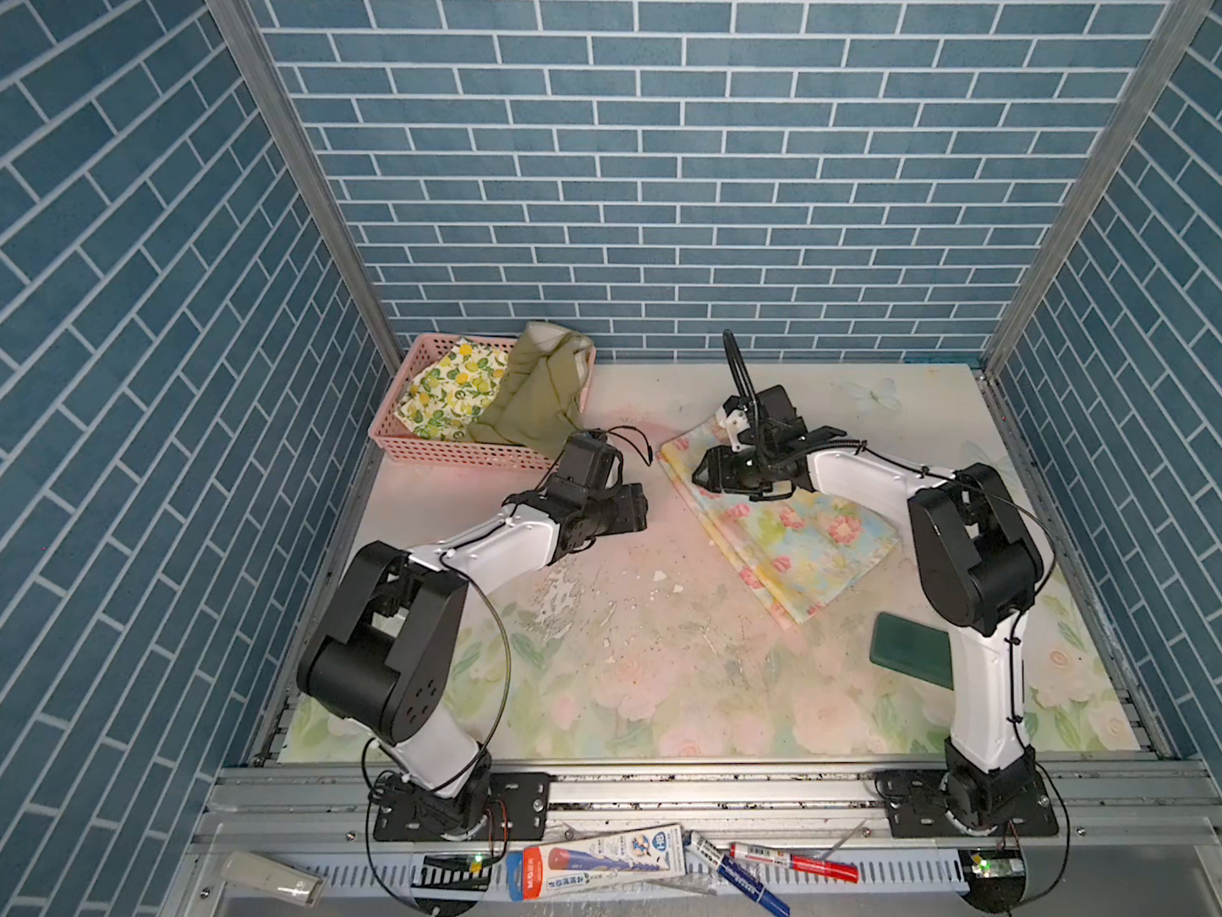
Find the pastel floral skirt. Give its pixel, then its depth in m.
(803, 548), 0.966 m
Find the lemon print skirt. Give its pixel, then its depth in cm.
(435, 391), 114.3 cm
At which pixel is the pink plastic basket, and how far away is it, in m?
(490, 400), 1.149 m
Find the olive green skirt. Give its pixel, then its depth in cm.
(539, 400), 107.5 cm
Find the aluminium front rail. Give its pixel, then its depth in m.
(1158, 845), 0.776 m
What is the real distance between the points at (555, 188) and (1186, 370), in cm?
92.6
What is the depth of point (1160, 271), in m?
0.855
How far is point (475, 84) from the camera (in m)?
0.868
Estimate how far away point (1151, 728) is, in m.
0.859
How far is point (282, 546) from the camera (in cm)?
90.4
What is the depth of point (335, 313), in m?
1.066
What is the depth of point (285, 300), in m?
0.918
